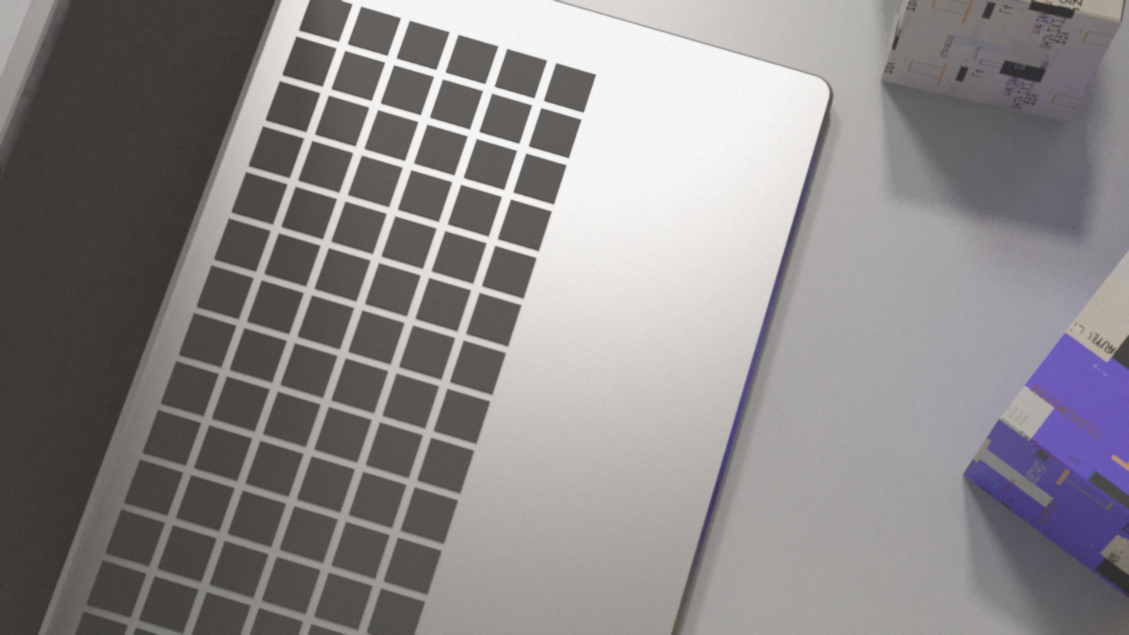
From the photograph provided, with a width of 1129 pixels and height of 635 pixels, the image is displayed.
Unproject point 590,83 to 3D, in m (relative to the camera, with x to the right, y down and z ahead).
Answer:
(0.010, -0.087, 0.993)

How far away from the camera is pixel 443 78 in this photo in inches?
39.10

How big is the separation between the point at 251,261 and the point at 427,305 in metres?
0.066

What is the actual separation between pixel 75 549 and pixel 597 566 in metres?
0.181

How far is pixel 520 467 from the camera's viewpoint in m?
0.946

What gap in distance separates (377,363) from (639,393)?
94mm

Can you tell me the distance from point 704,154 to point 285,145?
0.154 m

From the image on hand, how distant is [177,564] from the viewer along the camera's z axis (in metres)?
0.929

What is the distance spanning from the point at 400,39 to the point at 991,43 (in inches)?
8.55

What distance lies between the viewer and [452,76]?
994 mm

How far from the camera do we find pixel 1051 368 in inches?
35.49

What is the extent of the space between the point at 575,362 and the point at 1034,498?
0.168 meters

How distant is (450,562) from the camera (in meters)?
0.934

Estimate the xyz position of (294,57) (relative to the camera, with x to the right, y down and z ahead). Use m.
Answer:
(-0.100, -0.096, 0.993)

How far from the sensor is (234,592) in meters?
0.928

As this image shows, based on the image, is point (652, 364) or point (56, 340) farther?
point (652, 364)

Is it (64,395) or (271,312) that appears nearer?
(64,395)

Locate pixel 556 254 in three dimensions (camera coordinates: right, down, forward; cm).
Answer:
(-0.3, -2.3, 97.2)

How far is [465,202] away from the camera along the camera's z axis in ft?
3.204

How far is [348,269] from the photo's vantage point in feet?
3.171

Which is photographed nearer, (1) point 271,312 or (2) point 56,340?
(2) point 56,340
